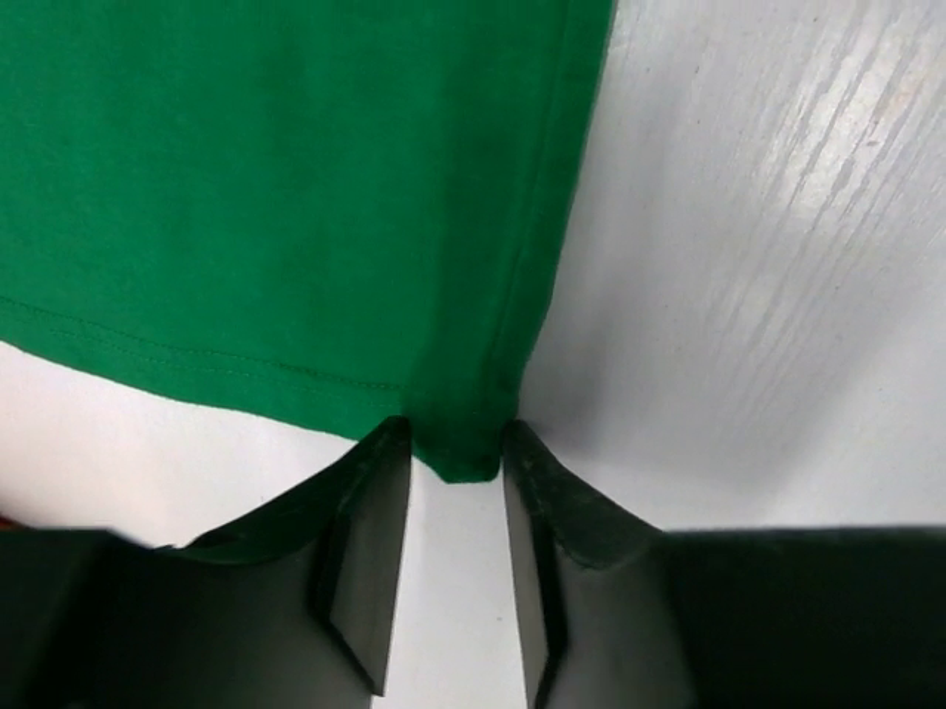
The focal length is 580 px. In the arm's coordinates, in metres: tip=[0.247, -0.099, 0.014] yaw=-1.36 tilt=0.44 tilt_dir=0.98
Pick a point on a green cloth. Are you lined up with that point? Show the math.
Green cloth: pixel (287, 210)
Where the gripper would land: (454, 425)
Gap right in the image ≈ -0.038 m
Gap up in the image ≈ 0.053 m
Image right, in the arm's axes = (cos(yaw), sin(yaw)) = (cos(-1.36), sin(-1.36)) = (0.209, -0.978)
Image up, in the arm's axes = (-sin(yaw), cos(yaw)) = (0.978, 0.209)
Move = gap right × image right + gap up × image up = -0.038 × (0.209, -0.978) + 0.053 × (0.978, 0.209) = (0.044, 0.048) m
Target = tip + move = (0.247, -0.099) + (0.044, 0.048) = (0.291, -0.051) m
Length of the move = √(0.044² + 0.048²) = 0.065 m
Lined up (within 0.02 m)? 0.065 ≥ 0.02, so no
